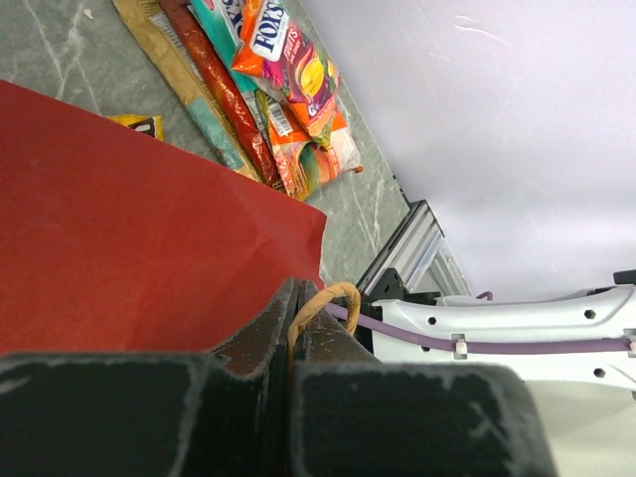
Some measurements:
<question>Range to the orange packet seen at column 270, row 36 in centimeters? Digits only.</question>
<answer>39.5</answer>
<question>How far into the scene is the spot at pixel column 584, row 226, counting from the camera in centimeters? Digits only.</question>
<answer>64.9</answer>
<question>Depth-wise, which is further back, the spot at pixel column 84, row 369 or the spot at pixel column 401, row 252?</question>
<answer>spot at pixel column 401, row 252</answer>
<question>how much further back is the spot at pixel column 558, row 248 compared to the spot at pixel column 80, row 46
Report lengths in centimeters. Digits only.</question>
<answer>32.1</answer>
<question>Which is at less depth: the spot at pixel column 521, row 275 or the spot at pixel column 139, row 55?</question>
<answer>spot at pixel column 139, row 55</answer>
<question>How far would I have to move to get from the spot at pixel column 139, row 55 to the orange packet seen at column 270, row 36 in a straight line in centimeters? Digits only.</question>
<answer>14.6</answer>
